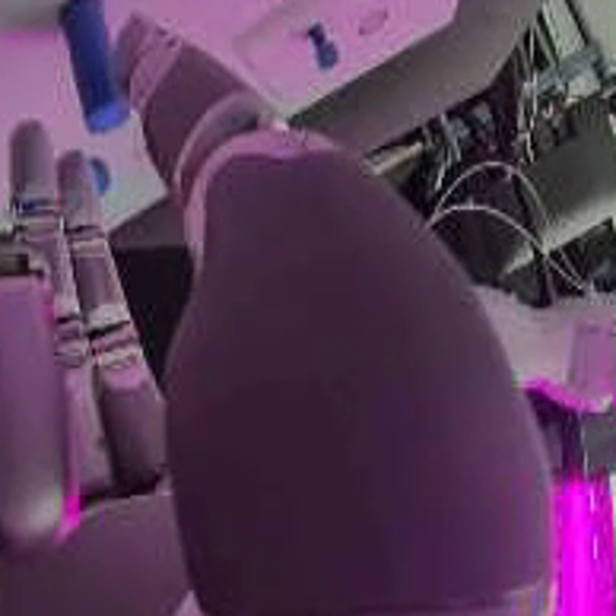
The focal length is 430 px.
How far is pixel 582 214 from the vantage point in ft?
4.648

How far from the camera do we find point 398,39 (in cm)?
32.3

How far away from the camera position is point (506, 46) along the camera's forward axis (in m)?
0.515

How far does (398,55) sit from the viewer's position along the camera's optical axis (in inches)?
14.36

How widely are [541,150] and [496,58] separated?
3.509ft

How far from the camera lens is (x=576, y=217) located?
4.674 ft

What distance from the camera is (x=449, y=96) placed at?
62.4 centimetres

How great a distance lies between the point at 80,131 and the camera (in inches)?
8.39

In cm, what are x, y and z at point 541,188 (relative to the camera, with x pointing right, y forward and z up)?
(85.8, 144.7, 31.2)

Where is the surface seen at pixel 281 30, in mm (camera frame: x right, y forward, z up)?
(-11, 220, 124)

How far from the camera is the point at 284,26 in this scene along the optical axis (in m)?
0.218

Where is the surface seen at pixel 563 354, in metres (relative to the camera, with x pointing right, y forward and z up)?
(0.304, 0.476, -0.049)

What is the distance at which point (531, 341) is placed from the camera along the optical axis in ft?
1.524
